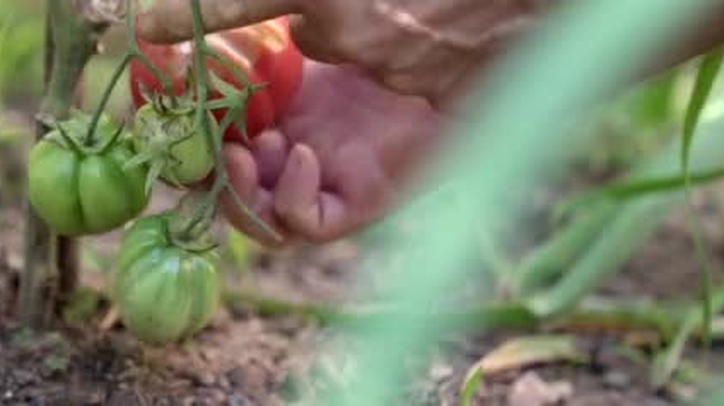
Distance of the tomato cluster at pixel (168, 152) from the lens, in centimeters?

66.0 centimeters

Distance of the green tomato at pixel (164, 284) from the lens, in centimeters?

67.8 centimeters

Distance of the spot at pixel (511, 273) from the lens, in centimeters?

89.1 centimeters

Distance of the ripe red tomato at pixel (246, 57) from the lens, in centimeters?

70.7 centimeters

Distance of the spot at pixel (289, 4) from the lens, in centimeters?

67.4 centimeters

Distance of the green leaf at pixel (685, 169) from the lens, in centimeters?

69.1 centimeters

